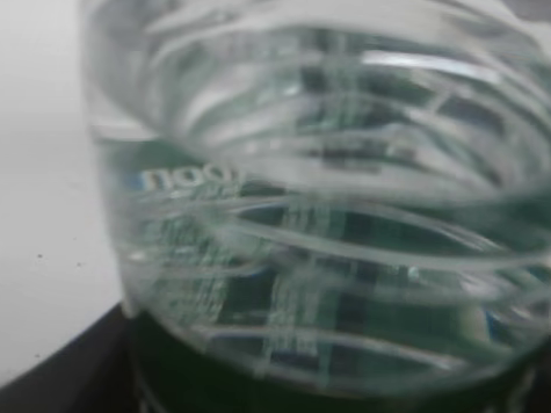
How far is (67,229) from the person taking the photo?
0.159m

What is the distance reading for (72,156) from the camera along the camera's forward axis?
0.184 meters

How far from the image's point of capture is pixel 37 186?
17.1 centimetres

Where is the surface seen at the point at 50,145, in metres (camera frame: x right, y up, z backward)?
(-0.072, 0.020, -0.188)

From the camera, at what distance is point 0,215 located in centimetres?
15.9

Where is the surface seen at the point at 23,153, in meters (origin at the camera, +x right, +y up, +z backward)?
(-0.077, 0.017, -0.182)

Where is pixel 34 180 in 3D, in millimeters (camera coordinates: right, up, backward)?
(-70, 8, -173)

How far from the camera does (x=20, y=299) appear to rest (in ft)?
0.453

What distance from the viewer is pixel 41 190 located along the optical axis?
0.169 metres

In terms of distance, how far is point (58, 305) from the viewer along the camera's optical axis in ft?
0.454

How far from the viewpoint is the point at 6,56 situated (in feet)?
0.740

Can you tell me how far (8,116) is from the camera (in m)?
0.195
